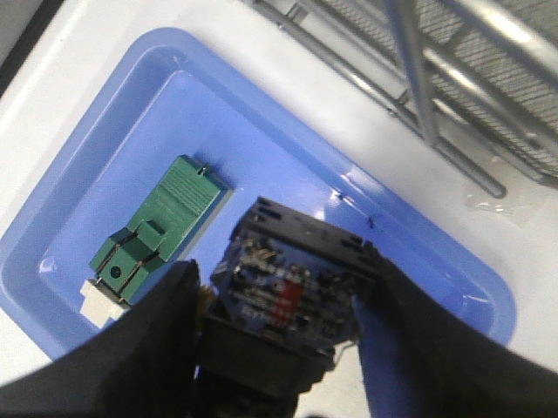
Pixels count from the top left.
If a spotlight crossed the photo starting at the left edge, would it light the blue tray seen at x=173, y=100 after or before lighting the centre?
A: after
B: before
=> B
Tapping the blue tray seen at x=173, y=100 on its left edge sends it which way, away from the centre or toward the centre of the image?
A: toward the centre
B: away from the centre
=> A
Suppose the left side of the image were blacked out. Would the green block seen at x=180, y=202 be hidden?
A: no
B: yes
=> B
